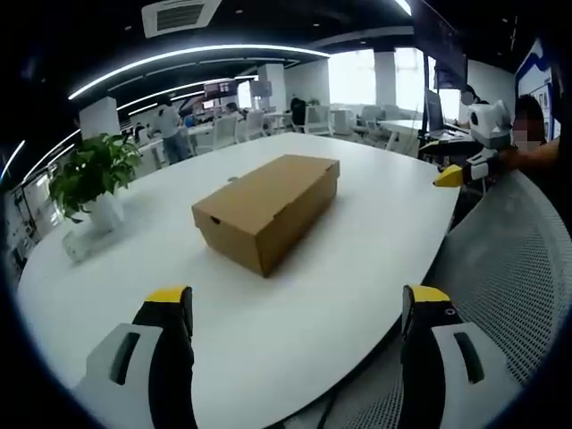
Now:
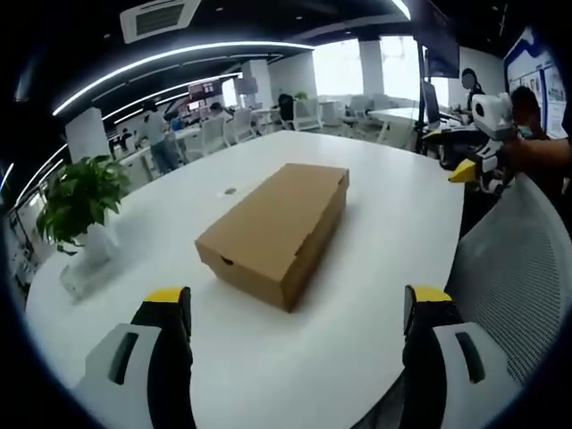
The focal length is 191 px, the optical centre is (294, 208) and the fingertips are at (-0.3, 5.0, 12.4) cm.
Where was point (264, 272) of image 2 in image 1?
[243, 228]
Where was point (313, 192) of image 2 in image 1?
[301, 174]
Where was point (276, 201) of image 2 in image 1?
[268, 180]
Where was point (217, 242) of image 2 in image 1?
[210, 208]
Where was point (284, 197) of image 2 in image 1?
[275, 177]
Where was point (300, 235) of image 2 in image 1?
[281, 203]
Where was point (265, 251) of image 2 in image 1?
[249, 214]
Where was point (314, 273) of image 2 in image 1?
[295, 246]
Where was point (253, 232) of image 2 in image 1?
[242, 201]
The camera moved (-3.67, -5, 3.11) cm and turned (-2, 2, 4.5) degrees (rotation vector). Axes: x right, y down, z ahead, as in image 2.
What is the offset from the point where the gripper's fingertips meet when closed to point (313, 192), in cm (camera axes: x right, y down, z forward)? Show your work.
Same point in image 1: (301, 174)
Lens distortion: small
Without the rotation = (301, 174) rotated by (2, -2, -4.5) degrees = (291, 167)
Parallax in y = 167 - 192 = -25 px
Pixels from centre = 167 - 208 = -41 px
Depth = (focal length * move down - pixels from centre * move ahead) / parallax = (191 * (-5) - (-41) * 3.11) / (-25) = (-955 - (-127.51)) / (-25) = -827.49 / (-25) = 33.1 cm
Right of the camera = (x - centre x) * depth / focal length = (313 - 294) * 33.1 / 191 = 3.3 cm
Down from the camera = (y - centre y) * depth / focal length = (192 - 208) * 33.1 / 191 = -2.8 cm
From the fingertips = (right, down, depth) - fingertips = (3.3, -2.8, 33.1) - (-0.3, 5.0, 12.4) = (3.6, -7.8, 20.7) cm
Would the fingertips close on that exact spot? no
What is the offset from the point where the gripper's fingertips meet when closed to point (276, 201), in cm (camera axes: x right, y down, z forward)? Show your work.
Same point in image 1: (268, 180)
Lens distortion: small
Without the rotation = (268, 180) rotated by (2, -2, -4.5) degrees = (259, 175)
Parallax in y = 175 - 201 = -26 px
Pixels from centre = 175 - 208 = -33 px
Depth = (focal length * move down - pixels from centre * move ahead) / parallax = (191 * (-5) - (-33) * 3.11) / (-26) = (-955 - (-102.63)) / (-26) = -852.37 / (-26) = 32.8 cm
Right of the camera = (x - centre x) * depth / focal length = (276 - 294) * 32.8 / 191 = -3.1 cm
Down from the camera = (y - centre y) * depth / focal length = (201 - 208) * 32.8 / 191 = -1.2 cm
From the fingertips = (right, down, depth) - fingertips = (-3.1, -1.2, 32.8) - (-0.3, 5.0, 12.4) = (-2.8, -6.2, 20.4) cm
Would the fingertips close on that exact spot? no
